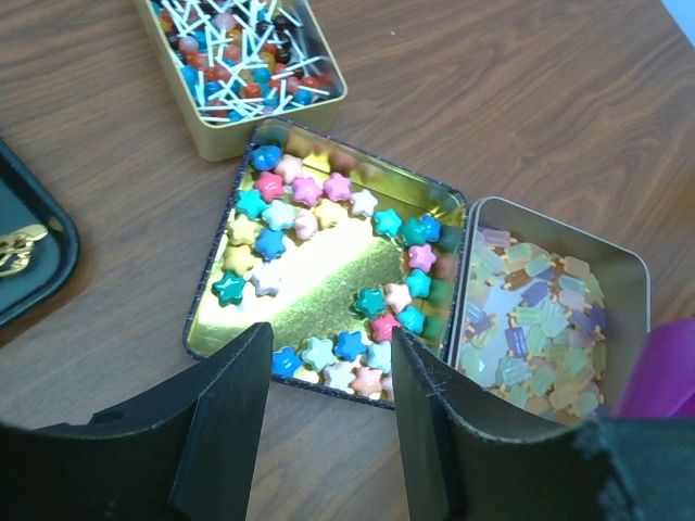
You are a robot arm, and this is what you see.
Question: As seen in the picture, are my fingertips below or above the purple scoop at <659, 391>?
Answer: above

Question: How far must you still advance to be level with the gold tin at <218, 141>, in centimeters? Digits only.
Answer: 18.6

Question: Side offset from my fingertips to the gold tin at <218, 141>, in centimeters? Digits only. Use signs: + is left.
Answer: 8.8

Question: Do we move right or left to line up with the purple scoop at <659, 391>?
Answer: right

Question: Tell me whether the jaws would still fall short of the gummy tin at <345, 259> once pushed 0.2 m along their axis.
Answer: no

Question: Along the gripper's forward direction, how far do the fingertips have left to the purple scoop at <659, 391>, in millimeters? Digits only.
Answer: 14

